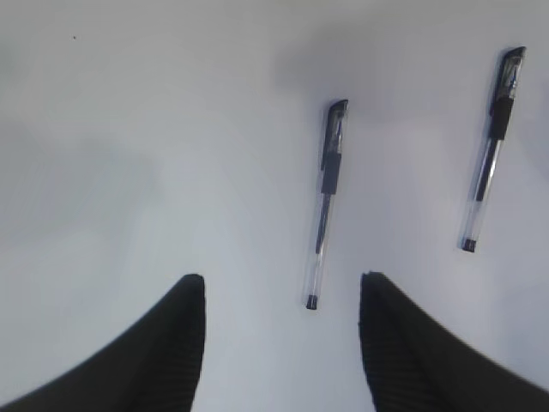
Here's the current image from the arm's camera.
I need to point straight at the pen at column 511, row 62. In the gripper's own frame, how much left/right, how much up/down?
Right by 0.164 m / up by 0.050 m.
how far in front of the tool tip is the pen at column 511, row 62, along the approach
Approximately 0.215 m.
